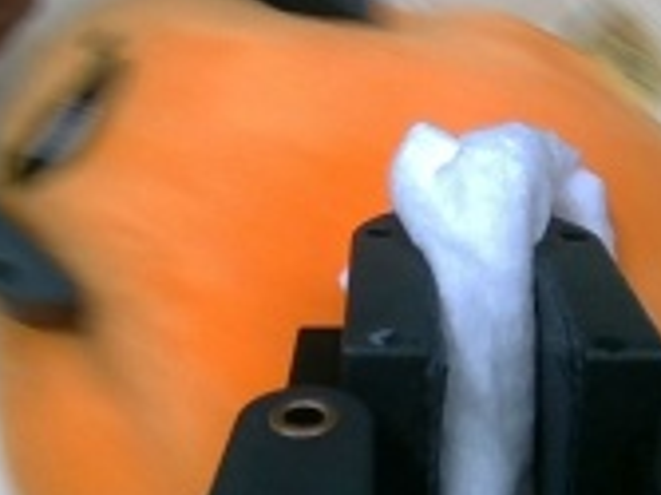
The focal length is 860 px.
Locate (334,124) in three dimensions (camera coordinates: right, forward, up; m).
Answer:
(0.001, 0.109, 0.016)

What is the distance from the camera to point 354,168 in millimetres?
105

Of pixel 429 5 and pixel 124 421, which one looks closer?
pixel 124 421

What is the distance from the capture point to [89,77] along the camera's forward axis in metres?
0.148

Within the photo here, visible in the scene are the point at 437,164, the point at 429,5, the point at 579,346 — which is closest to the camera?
the point at 579,346

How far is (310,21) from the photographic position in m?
0.145

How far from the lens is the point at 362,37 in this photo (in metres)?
0.129

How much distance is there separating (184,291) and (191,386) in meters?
0.011

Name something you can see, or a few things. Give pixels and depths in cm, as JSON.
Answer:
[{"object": "tissue", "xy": [496, 207], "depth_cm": 8.8}]

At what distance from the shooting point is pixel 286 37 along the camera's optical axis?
5.43 inches

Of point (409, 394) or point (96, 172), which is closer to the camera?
point (409, 394)

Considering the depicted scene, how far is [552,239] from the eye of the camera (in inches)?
3.59

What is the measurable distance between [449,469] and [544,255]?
0.024m

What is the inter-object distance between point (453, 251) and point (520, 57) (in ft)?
0.133

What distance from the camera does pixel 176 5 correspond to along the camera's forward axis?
14.9cm

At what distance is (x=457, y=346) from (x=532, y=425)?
1.0 cm

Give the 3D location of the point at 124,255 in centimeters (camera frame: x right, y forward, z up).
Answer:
(-2.7, 11.5, -0.1)

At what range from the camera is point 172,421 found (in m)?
0.098
